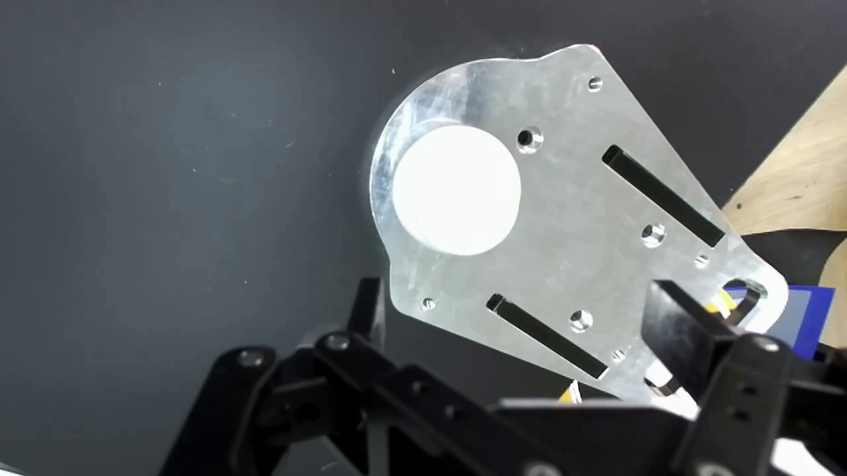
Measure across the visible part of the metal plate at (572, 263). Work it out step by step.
Actual size: about 17.5 cm
Edge pixels: (443, 328), (670, 145)
Apparent size = sqrt((670 - 443)^2 + (328 - 145)^2) = 292 px
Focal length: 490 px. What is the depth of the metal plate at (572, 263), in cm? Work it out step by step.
Depth = focal length * actual size / apparent size = 490 * 17.5 / 292 = 29.4 cm
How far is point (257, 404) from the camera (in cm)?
9.4
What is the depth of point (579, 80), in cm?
27.1
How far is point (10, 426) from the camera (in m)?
0.329
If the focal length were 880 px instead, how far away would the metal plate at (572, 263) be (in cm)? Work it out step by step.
Depth = focal length * actual size / apparent size = 880 * 17.5 / 292 = 52.7 cm
